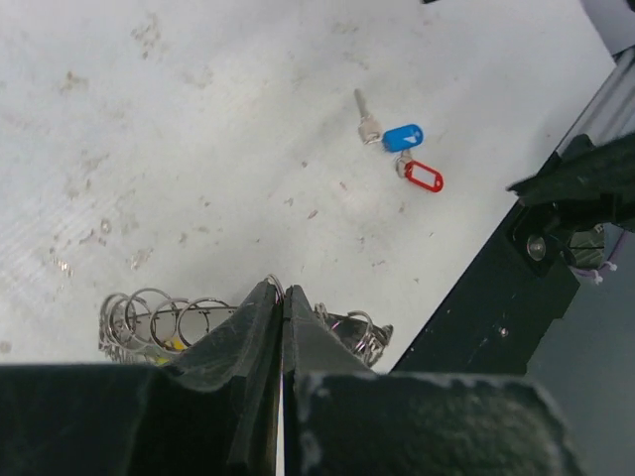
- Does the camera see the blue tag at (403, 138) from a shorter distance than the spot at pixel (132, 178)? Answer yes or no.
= no
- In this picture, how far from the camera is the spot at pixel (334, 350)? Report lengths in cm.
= 8.6
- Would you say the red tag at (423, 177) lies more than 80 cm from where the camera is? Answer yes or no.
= no
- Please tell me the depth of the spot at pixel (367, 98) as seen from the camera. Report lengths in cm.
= 41.6
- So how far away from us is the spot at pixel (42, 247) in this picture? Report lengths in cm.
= 28.1
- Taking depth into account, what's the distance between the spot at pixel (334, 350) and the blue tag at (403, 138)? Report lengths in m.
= 0.364
